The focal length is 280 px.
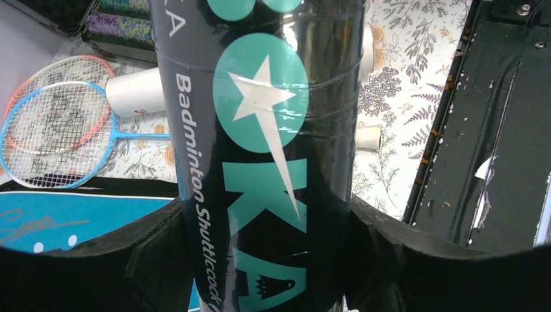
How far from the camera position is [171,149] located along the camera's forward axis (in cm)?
44.1

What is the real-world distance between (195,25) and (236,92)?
0.059 feet

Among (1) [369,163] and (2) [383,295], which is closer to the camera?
(2) [383,295]

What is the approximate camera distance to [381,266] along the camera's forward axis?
7.9 cm

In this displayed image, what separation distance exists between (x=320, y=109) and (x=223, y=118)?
2.5cm

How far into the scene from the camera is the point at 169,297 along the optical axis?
8.9cm

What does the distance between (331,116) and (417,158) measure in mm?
329

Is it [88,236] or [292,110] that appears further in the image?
[88,236]

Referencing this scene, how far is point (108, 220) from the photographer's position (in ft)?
1.355

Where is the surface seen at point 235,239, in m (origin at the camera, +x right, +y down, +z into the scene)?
(-0.013, 0.025, 0.085)

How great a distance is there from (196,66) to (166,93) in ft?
0.053

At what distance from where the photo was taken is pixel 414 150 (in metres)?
0.362

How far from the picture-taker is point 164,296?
0.084 m

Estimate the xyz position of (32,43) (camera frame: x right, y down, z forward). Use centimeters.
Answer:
(-47.9, -22.6, 54.2)

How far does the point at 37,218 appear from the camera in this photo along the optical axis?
44.1cm

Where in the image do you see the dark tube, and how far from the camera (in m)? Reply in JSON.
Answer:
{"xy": [260, 162], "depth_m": 0.074}

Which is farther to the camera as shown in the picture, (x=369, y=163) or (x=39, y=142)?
(x=39, y=142)

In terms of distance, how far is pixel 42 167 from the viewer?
483mm
